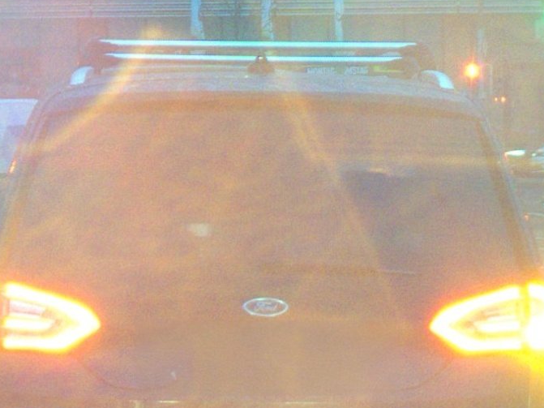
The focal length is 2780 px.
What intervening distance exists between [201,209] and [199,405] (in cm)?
50

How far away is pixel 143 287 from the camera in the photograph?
23.6 feet

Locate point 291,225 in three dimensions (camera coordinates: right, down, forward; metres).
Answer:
(0.05, 0.05, 7.19)

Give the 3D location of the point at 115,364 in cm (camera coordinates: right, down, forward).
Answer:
(-40, 41, 712)

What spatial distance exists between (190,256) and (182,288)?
0.18m

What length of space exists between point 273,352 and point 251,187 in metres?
0.43

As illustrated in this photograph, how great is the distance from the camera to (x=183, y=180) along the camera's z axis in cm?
717

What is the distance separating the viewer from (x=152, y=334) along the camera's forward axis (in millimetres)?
7164

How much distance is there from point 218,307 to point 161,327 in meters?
0.16

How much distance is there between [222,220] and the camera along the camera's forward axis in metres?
7.18

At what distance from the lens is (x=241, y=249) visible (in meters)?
7.18

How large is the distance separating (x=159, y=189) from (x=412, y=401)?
0.85 m

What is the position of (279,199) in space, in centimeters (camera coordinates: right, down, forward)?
(2, -1, 716)

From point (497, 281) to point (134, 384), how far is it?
0.97 meters

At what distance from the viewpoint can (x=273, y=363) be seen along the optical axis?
283 inches

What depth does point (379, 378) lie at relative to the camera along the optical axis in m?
7.13

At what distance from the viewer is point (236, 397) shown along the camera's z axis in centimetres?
712

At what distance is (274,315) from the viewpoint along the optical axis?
23.5 ft
